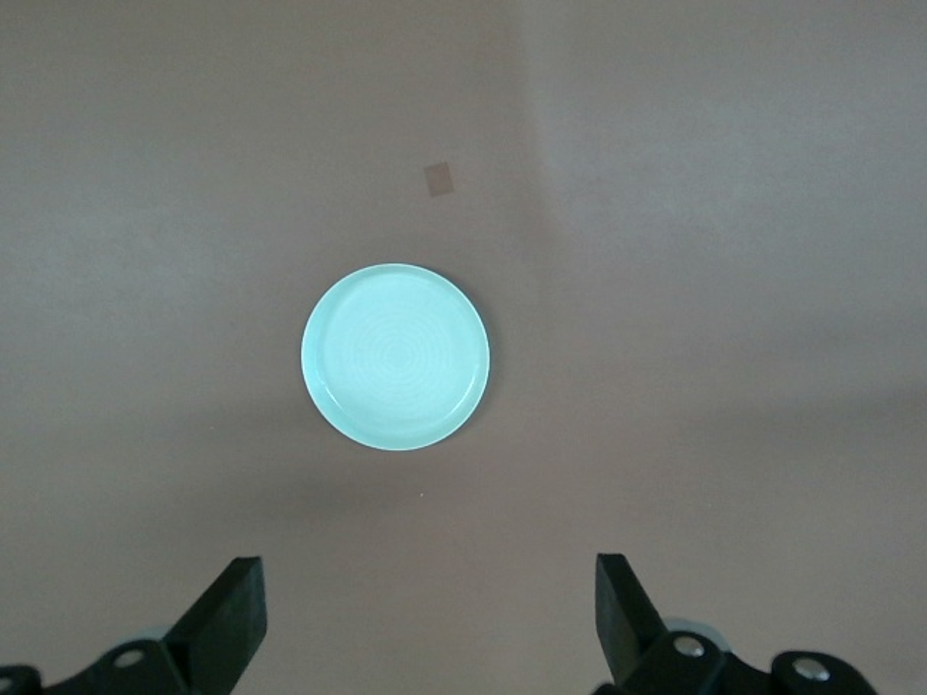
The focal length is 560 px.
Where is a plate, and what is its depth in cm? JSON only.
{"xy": [394, 339], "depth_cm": 56.1}
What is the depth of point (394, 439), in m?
0.571
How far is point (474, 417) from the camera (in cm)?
57.1
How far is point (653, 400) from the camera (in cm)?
56.3
